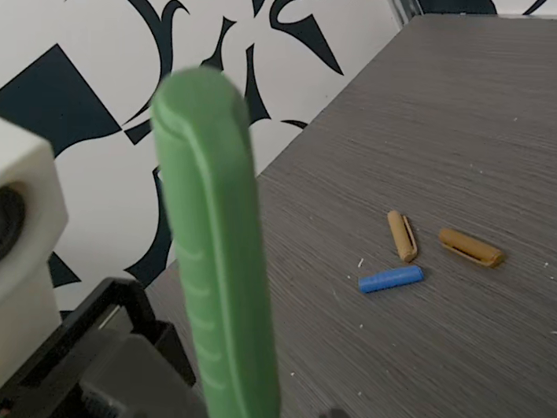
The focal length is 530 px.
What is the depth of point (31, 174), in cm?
11.1
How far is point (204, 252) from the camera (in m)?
0.071
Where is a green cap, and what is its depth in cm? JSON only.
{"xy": [202, 140], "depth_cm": 6.4}
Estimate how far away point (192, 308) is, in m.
0.078
